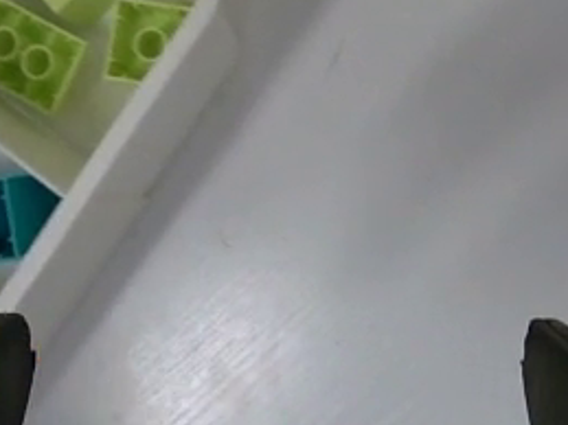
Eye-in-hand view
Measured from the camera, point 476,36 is 33.3 cm away.
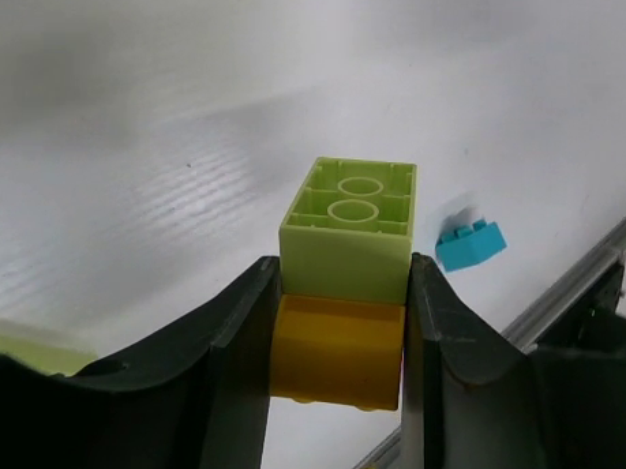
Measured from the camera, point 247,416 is 11.3 cm away.
